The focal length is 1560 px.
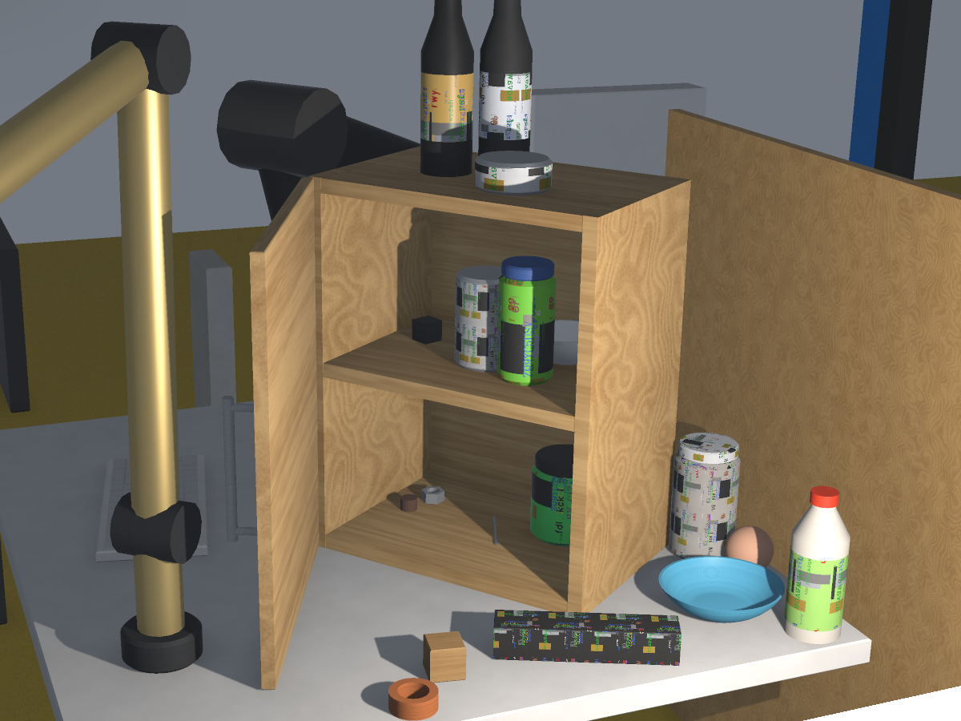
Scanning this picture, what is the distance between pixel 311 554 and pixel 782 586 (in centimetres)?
54.2

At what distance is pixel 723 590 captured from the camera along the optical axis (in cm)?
179.7

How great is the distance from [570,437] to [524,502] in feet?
0.359

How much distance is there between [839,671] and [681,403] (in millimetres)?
546

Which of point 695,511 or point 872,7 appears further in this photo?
point 872,7

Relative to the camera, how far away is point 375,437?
6.402 feet

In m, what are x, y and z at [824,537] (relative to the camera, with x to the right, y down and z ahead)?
(0.364, 0.188, 1.654)

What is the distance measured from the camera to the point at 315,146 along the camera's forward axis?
189.3 cm

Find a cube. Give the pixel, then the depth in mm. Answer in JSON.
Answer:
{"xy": [427, 329], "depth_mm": 1896}

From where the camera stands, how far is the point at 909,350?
2024 millimetres

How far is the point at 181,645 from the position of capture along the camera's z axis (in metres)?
1.597

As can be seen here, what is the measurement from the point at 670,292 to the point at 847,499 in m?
0.564

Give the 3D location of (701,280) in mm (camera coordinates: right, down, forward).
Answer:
(353, -128, 2499)

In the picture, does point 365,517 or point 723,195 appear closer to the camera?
point 365,517

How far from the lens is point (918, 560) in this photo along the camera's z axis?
205.2cm

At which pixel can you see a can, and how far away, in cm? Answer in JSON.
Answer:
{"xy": [513, 173], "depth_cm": 167.3}

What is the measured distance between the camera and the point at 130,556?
184.9cm

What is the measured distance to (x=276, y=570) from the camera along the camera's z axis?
5.103 ft

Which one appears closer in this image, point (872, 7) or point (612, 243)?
point (612, 243)
